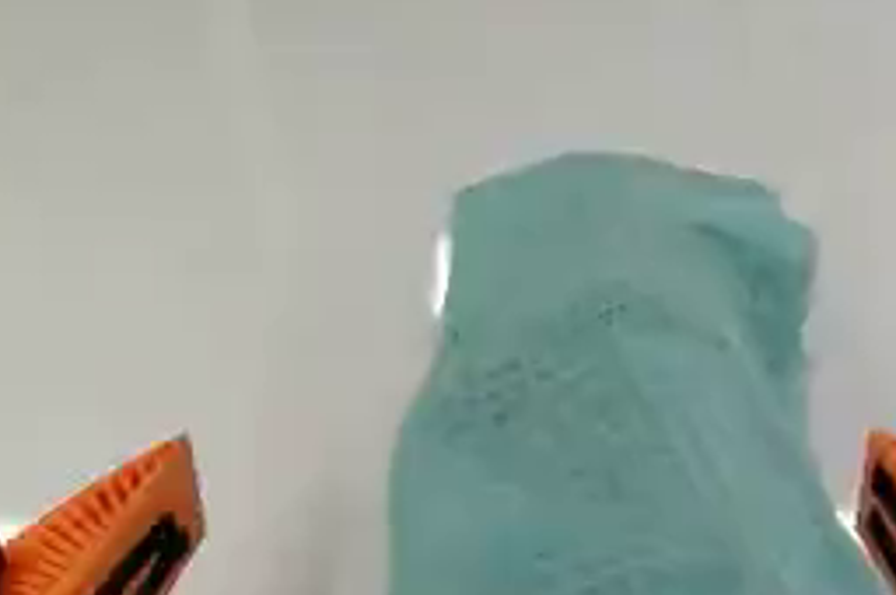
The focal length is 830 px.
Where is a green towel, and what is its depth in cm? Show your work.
Pixel: (610, 488)
Endpoints: (390, 505), (831, 505)
Size in the image = 831 − 390 = 441 px
Actual size ≈ 12.0 cm
Depth = focal length × actual size ÷ size in the image = 830 × 12.0 ÷ 441 = 22.6 cm
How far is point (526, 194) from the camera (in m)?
0.32
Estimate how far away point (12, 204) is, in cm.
36.9
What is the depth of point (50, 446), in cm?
28.2
